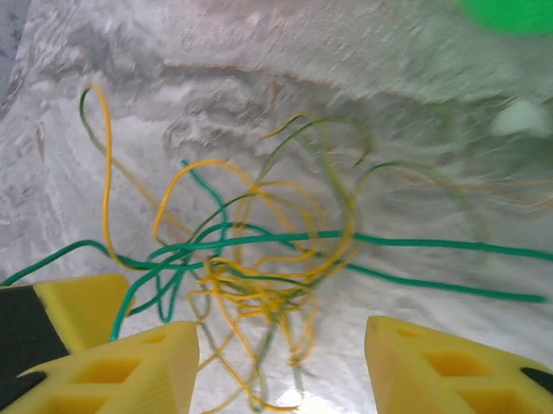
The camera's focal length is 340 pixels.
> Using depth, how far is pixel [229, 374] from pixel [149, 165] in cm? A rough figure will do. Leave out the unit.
16
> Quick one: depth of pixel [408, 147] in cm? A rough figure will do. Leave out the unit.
17
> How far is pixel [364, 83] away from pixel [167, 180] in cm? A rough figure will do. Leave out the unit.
15
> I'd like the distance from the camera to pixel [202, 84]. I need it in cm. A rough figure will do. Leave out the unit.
25
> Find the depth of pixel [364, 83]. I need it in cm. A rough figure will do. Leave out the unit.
19
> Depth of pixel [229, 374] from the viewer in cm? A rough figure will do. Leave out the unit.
20
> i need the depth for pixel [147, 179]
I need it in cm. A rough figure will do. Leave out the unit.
26
